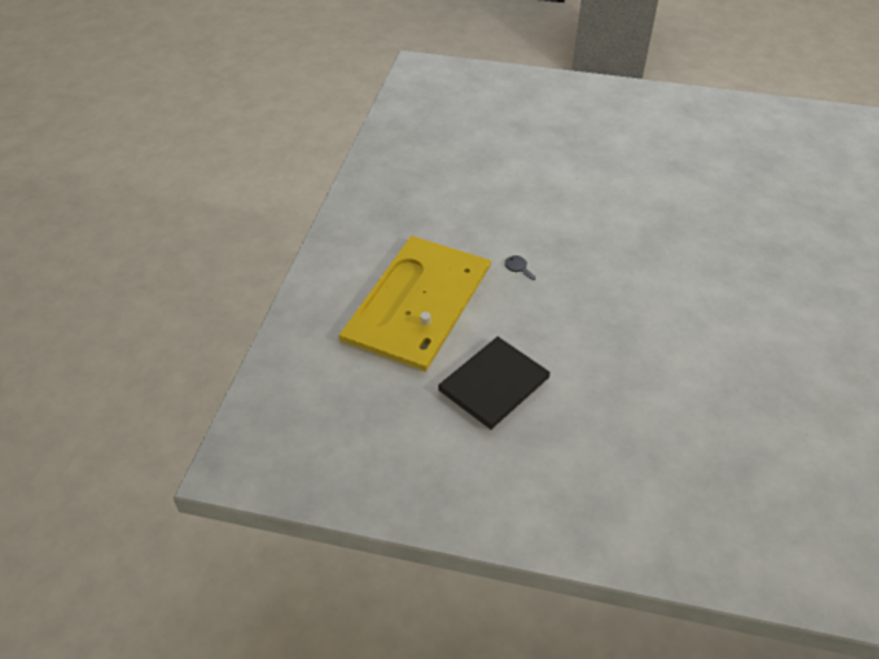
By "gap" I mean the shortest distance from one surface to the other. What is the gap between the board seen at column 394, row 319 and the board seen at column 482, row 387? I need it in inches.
around 1.1 in
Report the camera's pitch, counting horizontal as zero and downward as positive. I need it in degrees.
around 48°
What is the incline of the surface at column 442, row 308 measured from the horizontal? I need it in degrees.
around 0°
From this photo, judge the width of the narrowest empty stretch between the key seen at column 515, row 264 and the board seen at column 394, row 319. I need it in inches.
around 0.7 in
